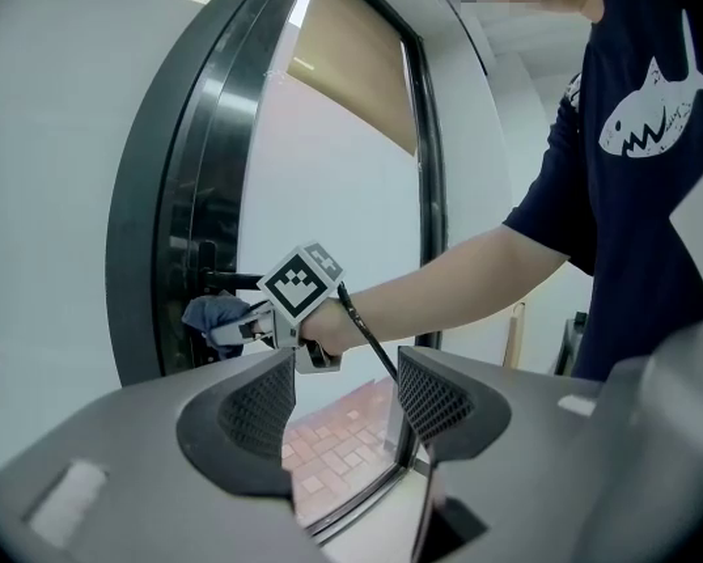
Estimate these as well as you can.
Q: How far does the camera sit from the handle near <225, 279>? (Unit: inches)
A: 9.6
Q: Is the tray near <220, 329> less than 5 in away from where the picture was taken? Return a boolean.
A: Not in the image.
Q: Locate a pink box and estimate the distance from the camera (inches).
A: Can't see any pink box.
Q: Give a pixel on any cloth, and its distance along the optical axis in inches.
A: <216, 316>, 9.4 in
Q: Pixel <266, 259> vs pixel <342, 94>: is the first one farther from the camera? Return a boolean.
A: False
Q: What's the z-distance of pixel <228, 228> from the camera? (Unit: inches)
A: 11.4
